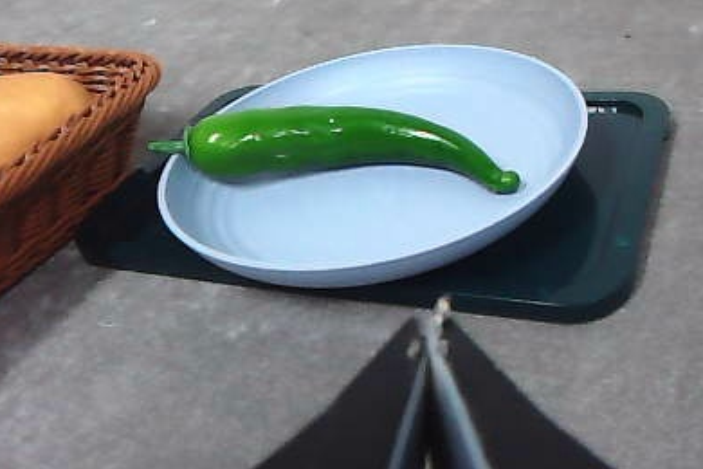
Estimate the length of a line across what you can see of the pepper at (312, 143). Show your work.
True size ~ 14.2 cm
Opposite edges: (185, 136), (485, 153)
Apparent size = sqrt((485 - 185)**2 + (153 - 136)**2) = 300 px
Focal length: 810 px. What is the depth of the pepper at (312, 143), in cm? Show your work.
Distance from the camera = focal length * true size / apparent size = 810 * 14.2 / 300 = 38.3 cm
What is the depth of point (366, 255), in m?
0.34
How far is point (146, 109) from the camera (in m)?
0.52
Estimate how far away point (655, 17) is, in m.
0.50
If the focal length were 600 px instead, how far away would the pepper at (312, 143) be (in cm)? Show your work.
Distance from the camera = focal length * true size / apparent size = 600 * 14.2 / 300 = 28.4 cm
